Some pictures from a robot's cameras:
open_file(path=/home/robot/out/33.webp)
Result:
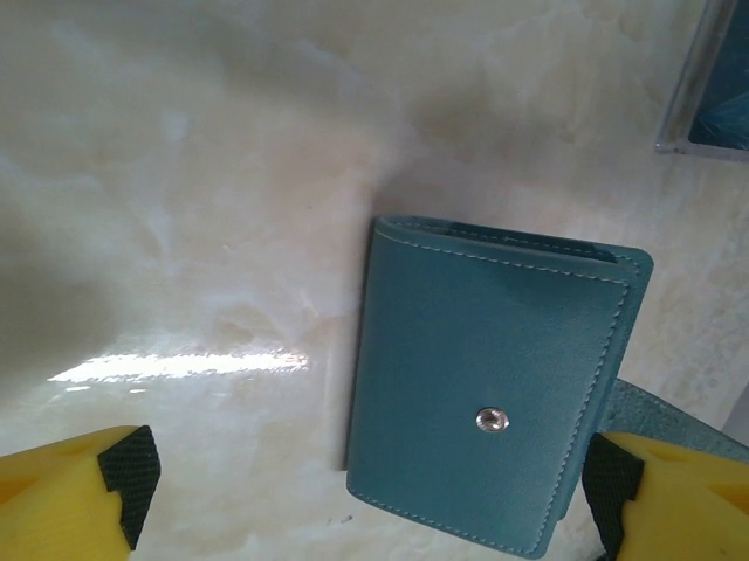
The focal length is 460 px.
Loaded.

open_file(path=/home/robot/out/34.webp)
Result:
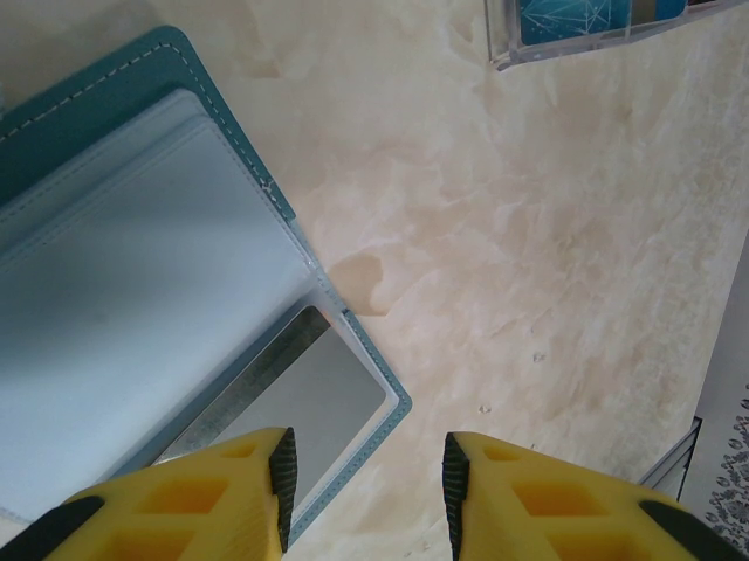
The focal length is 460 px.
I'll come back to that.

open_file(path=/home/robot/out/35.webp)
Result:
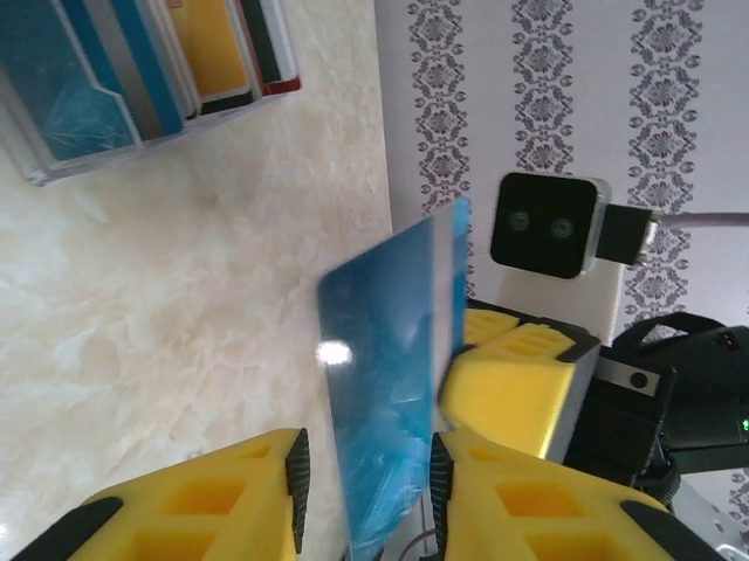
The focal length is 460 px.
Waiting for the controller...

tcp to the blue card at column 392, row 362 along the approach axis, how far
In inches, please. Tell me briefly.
Still 0.6 inches.
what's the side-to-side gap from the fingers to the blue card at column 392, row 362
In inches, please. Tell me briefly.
Something like 0.2 inches right.
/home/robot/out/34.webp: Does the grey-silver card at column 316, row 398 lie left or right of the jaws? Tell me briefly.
Should be left.
